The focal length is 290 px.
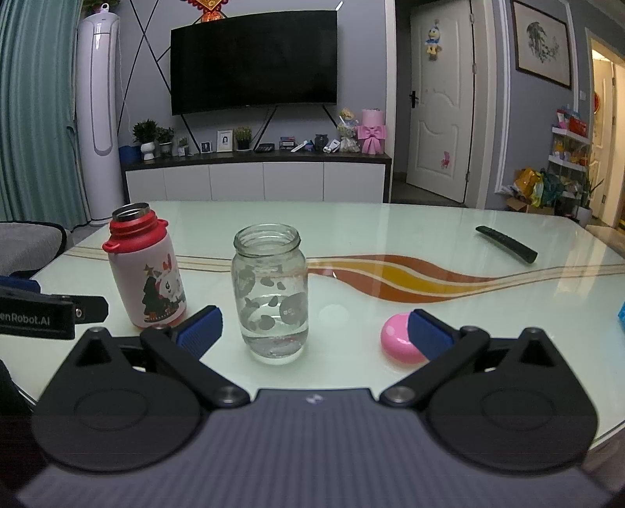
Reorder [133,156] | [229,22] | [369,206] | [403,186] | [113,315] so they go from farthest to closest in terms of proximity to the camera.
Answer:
[403,186] > [133,156] > [229,22] > [369,206] > [113,315]

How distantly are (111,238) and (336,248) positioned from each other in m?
0.34

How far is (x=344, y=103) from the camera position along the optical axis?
175.2cm

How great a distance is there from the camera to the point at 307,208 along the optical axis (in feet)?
2.16

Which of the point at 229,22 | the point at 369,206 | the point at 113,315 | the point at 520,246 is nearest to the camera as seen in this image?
the point at 113,315

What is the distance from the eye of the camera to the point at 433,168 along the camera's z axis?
2.35m

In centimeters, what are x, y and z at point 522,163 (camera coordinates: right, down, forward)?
(156.6, -57.4, 172.0)

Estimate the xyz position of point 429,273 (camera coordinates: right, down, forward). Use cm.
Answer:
(16.8, 4.8, 40.0)

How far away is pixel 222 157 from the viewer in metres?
1.71

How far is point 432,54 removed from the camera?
196.5cm

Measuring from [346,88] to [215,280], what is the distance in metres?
1.71

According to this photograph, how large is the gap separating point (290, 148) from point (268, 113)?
0.955ft

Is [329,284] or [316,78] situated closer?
[329,284]

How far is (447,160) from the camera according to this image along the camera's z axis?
2.19m

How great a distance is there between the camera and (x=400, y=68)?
90.71 inches

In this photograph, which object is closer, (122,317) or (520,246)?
(122,317)

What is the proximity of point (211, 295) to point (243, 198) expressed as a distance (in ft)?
4.91

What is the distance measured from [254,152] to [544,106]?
7.217 feet

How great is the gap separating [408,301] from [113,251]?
1.096 ft

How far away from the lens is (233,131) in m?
1.88

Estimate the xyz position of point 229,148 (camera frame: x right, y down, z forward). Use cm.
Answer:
(-59.2, -64.3, 191.3)

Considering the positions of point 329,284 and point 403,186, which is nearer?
point 329,284

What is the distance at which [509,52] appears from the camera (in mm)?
1399
